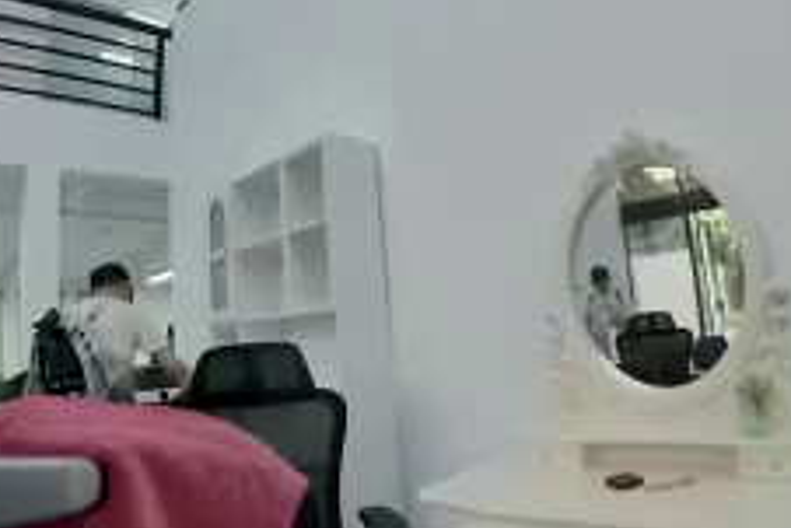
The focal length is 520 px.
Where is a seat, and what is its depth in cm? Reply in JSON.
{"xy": [264, 389], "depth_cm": 153.5}
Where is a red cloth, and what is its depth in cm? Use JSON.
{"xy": [194, 491], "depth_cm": 23.5}
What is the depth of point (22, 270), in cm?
283.6
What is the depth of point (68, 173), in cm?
312.9
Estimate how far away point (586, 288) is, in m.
1.469
